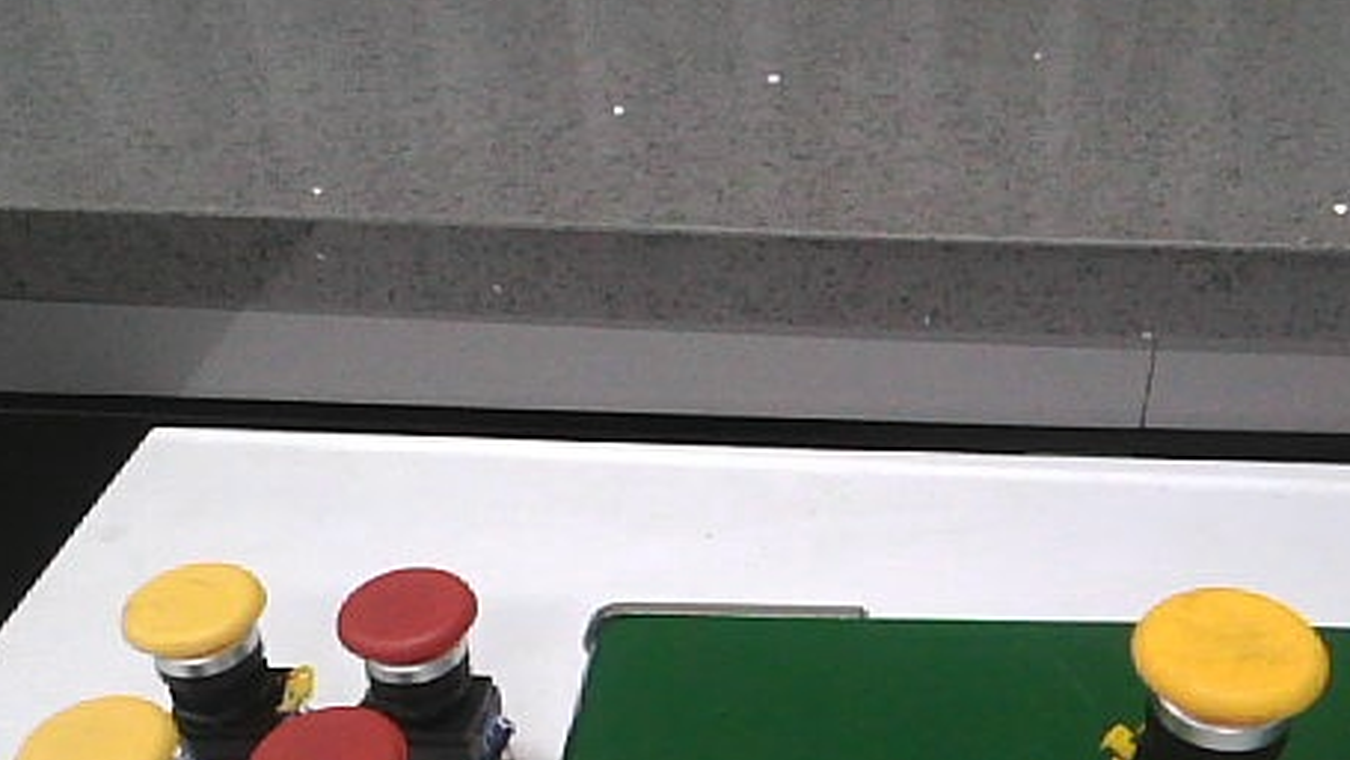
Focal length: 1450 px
Q: Depth of the yellow button at column 1232, row 657 from the viewer? Roughly is fine.
A: roughly 30 centimeters
Q: Looking at the yellow button at column 1232, row 657, how wide is it? Roughly is fine.
A: roughly 4 centimeters
